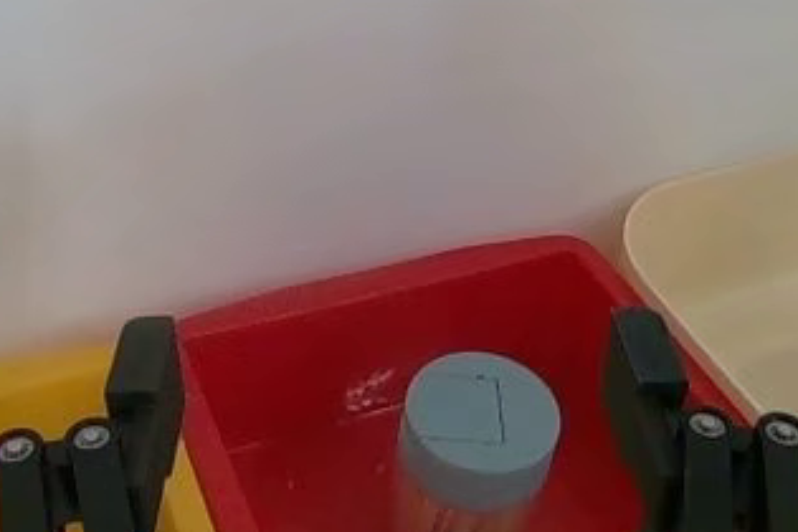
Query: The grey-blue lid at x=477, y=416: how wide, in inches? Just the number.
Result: 1.9
